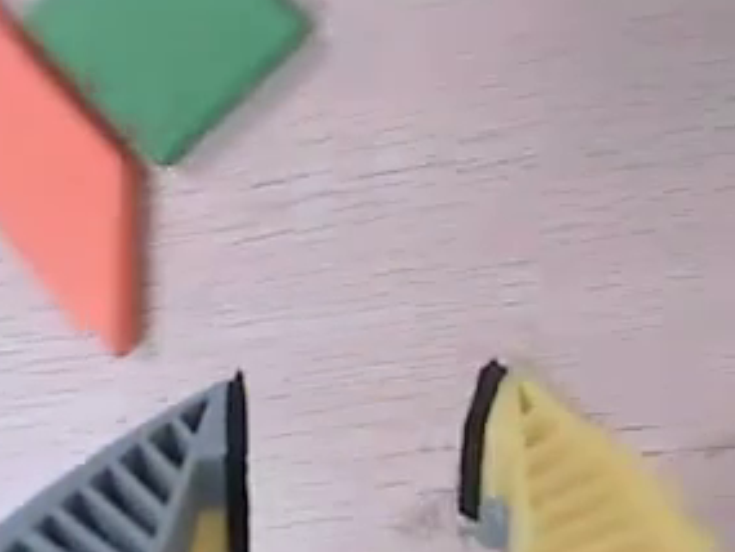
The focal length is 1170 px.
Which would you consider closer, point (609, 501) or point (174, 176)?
point (609, 501)

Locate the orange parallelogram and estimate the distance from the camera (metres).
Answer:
[37,150], 0.200 metres

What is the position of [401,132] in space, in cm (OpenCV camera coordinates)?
(0.6, -2.4, 20.0)

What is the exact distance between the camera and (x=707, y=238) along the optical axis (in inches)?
7.81

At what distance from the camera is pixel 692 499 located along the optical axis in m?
0.204

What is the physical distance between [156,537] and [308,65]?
116 mm

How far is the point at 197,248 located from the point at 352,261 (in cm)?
2.8

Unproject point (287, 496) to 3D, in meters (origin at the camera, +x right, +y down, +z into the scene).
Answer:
(-0.014, 0.039, 0.211)

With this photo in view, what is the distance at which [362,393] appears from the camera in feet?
0.679

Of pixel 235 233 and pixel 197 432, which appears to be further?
pixel 235 233

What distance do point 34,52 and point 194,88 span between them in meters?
0.030

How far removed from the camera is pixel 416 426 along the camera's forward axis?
20.7 cm

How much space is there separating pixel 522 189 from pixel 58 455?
0.317 feet

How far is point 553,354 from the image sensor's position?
20.3 centimetres

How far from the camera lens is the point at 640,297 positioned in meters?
0.201

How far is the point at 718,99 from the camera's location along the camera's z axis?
0.639ft

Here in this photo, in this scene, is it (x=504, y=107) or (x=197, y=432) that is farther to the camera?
(x=504, y=107)

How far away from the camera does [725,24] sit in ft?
0.633
